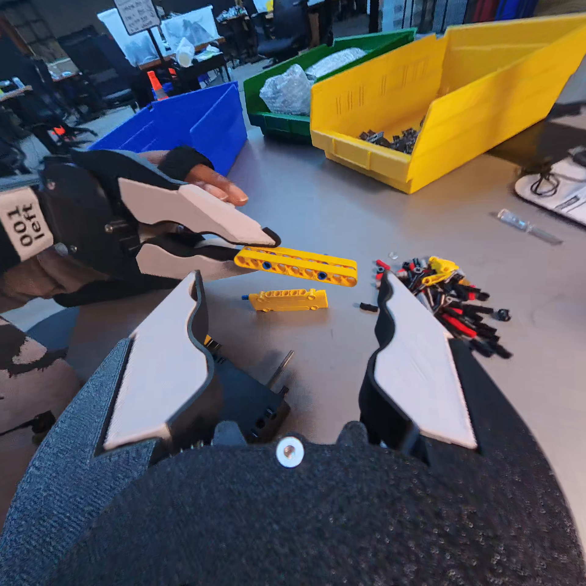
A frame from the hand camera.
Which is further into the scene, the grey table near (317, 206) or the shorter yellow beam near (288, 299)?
grey table
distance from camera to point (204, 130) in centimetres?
37.7
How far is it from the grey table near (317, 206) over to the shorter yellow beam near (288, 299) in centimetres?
17.8
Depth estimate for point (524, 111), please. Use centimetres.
31.9
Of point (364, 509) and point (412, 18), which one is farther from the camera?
point (412, 18)
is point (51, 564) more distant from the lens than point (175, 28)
no
